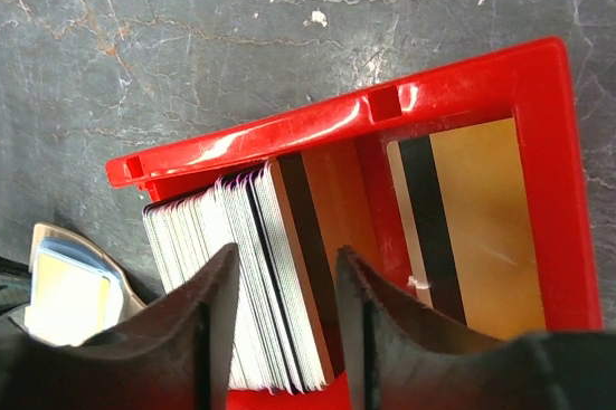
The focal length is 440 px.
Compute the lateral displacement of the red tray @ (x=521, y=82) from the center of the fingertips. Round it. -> Just about 5 centimeters right.
